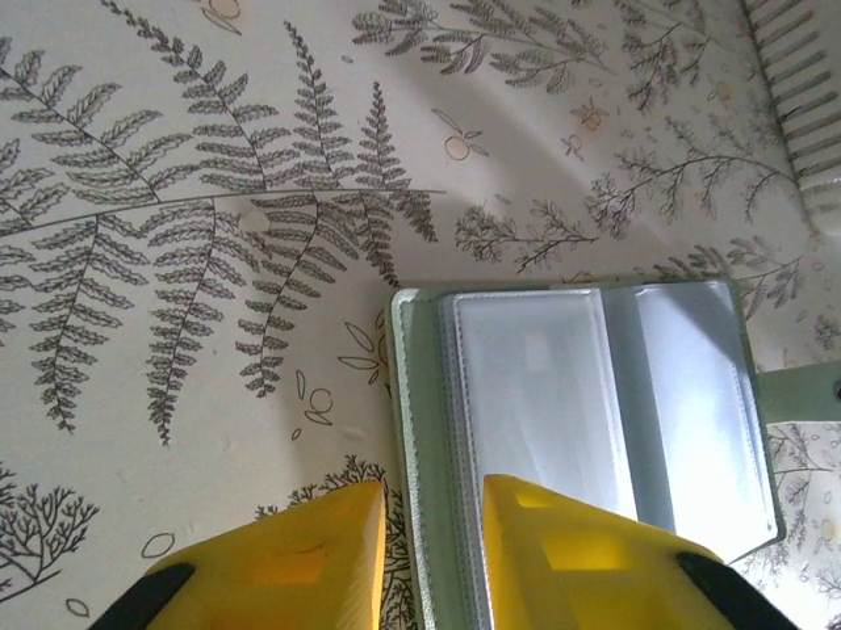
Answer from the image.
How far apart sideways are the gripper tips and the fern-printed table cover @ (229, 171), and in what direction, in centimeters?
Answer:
Close to 5.0 cm to the left.
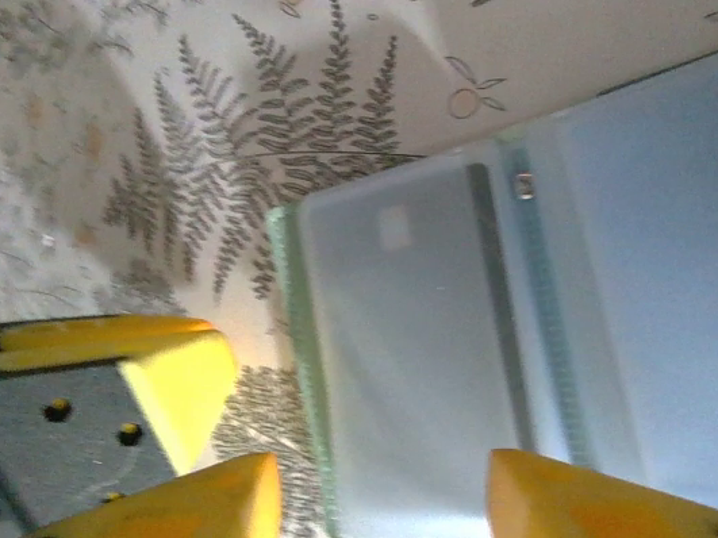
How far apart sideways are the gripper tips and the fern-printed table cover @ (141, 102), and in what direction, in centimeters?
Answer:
Close to 9.7 cm to the left.
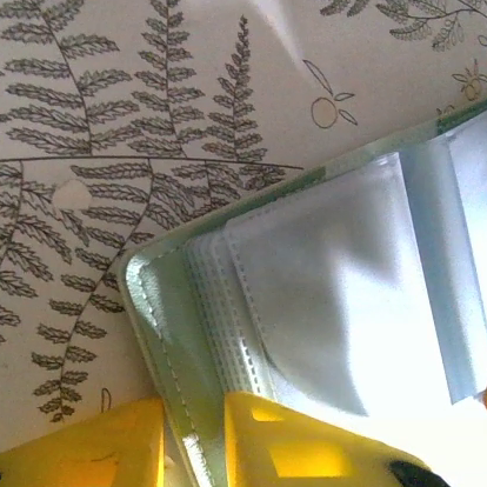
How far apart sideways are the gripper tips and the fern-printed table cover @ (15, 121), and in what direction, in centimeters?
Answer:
Close to 3.3 cm to the left.
